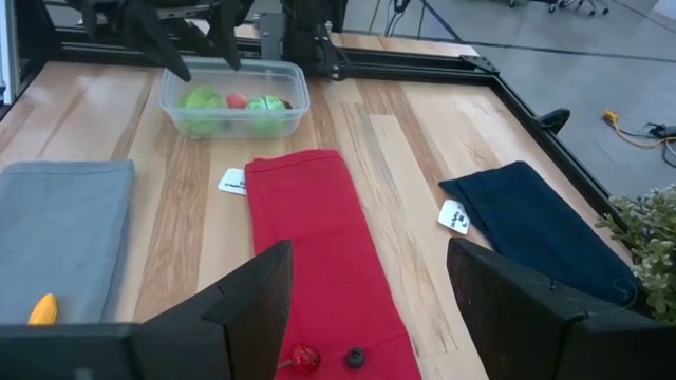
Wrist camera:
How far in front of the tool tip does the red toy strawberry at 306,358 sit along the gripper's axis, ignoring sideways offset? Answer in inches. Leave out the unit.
3.7
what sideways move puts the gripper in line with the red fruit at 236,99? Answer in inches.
5.7 left
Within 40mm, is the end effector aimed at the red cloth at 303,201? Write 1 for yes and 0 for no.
0
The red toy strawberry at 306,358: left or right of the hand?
left
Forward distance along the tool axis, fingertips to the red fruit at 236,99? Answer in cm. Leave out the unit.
35.6
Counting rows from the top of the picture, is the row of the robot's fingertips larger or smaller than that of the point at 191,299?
smaller
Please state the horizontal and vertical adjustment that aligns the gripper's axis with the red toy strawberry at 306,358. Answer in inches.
1.4 left / 5.8 down
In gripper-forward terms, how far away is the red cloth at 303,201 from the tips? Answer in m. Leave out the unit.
0.246
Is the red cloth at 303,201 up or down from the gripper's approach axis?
down
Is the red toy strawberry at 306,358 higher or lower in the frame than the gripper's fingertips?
lower
